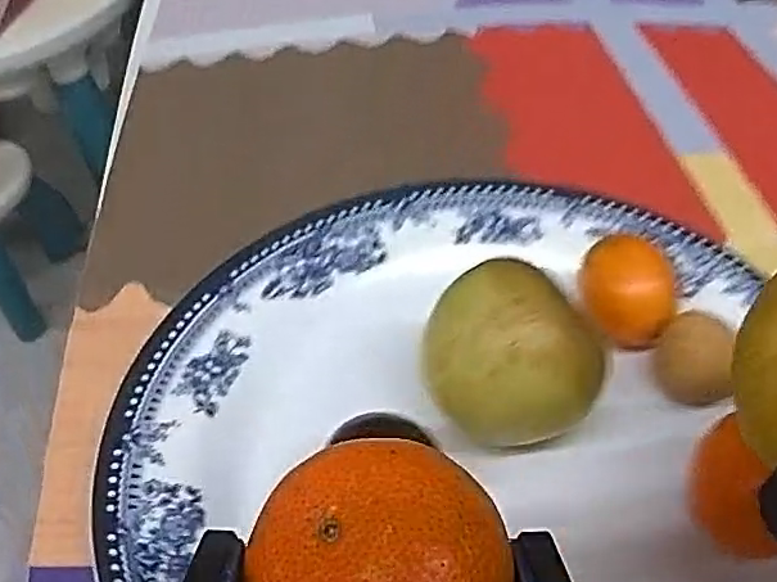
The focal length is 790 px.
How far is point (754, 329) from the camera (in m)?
0.13
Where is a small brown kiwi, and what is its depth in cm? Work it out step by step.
Location: (694, 351)
Edges: (687, 405), (695, 310)
Span in pixels = √((695 - 687)² + (405 - 310)²) = 95 px
Real span ≈ 2.7 cm
Distance = focal length · real span / span in pixels = 790 · 2.7 / 95 = 22.5 cm
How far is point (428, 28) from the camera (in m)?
0.38
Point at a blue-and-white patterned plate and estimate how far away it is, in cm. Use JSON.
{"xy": [294, 339], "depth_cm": 23.8}
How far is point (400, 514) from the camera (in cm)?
10.2
